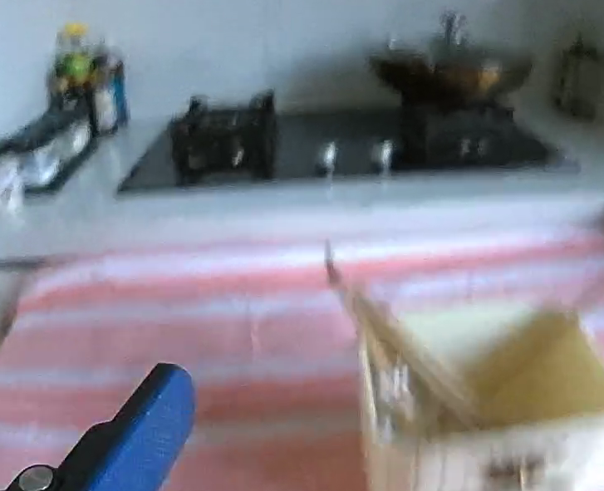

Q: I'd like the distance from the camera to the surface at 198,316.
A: Its depth is about 57.9 cm.
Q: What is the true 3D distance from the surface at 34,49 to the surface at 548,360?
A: approx 104.1 cm
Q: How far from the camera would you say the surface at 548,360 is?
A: Looks like 34.1 cm.
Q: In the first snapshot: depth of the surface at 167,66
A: Looks like 113.9 cm.
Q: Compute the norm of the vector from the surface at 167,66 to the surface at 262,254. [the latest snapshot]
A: I'd say 70.4 cm.
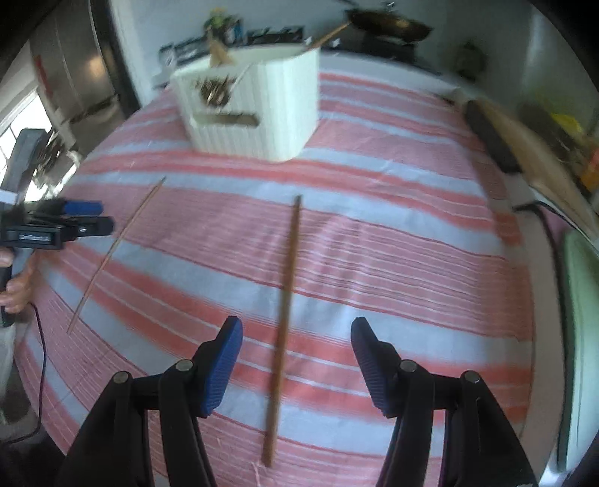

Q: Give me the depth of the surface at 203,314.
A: Roughly 17.0 cm from the viewpoint.
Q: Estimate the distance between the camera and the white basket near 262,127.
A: Roughly 21.5 cm.
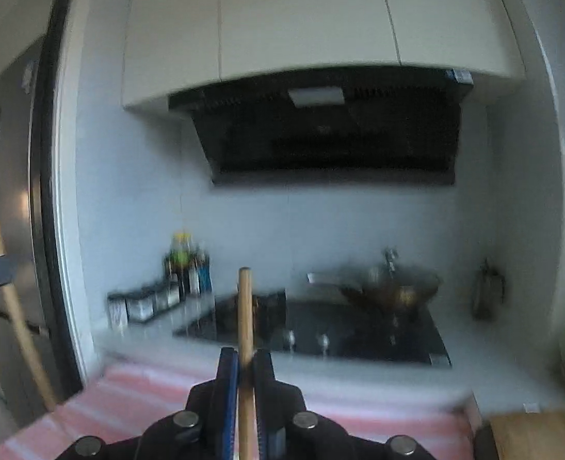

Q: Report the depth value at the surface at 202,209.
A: It's 131.6 cm away.
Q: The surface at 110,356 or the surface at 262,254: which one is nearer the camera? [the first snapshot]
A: The surface at 110,356, I think.
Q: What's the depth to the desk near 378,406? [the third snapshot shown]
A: Depth: 56.7 cm.
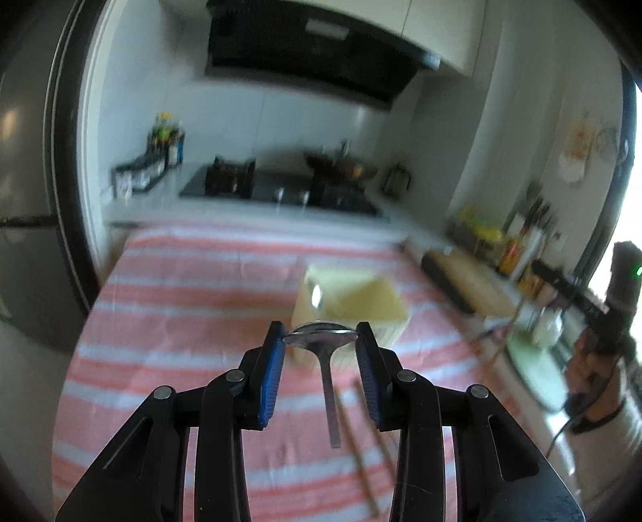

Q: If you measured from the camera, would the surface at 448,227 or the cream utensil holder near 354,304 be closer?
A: The closer one is the cream utensil holder near 354,304.
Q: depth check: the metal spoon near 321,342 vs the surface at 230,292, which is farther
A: The surface at 230,292 is deeper.
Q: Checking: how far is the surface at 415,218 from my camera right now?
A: I'd estimate 106.7 cm.
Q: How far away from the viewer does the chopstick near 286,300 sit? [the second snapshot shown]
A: 17.4 cm, roughly.
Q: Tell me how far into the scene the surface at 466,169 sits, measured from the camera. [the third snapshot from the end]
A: Its depth is about 23.8 cm.
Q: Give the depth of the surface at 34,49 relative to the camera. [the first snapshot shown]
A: The camera is 89.6 cm from the surface at 34,49.
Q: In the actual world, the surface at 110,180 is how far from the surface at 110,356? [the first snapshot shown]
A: I get 39.4 cm.
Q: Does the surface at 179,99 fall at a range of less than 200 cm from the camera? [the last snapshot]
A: yes
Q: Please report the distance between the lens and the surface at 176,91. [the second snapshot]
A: About 19.1 cm from the camera.
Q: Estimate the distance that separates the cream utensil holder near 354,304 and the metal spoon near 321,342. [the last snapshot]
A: About 33.3 cm.
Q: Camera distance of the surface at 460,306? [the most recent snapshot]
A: Around 58.7 cm.
